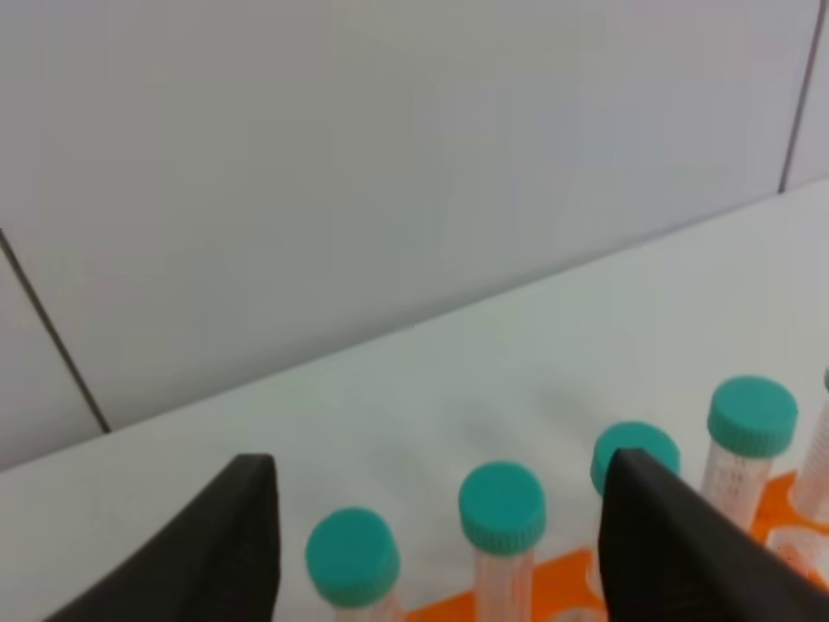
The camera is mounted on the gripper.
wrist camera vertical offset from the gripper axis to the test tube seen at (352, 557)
down 4.0 centimeters
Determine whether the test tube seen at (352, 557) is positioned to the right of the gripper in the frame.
no
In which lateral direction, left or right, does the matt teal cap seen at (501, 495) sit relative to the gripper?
right
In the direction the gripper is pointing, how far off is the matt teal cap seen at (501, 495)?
approximately 4.4 centimeters
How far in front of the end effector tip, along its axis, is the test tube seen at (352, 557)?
approximately 3.6 centimeters
